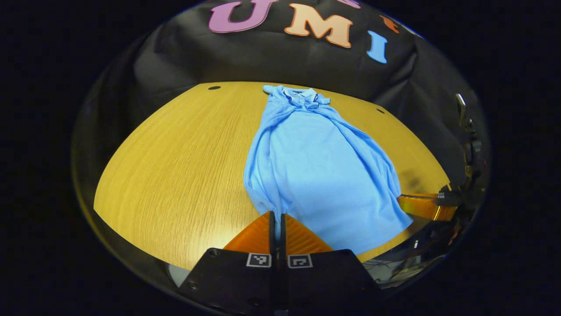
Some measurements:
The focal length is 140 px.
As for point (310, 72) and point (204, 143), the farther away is point (310, 72).
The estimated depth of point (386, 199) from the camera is 16.3 centimetres.
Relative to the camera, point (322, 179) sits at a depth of 18.9 centimetres.
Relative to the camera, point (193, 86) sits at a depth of 50.7 centimetres.
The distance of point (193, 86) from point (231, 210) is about 71.8 centimetres.
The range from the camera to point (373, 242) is 11.8 centimetres.
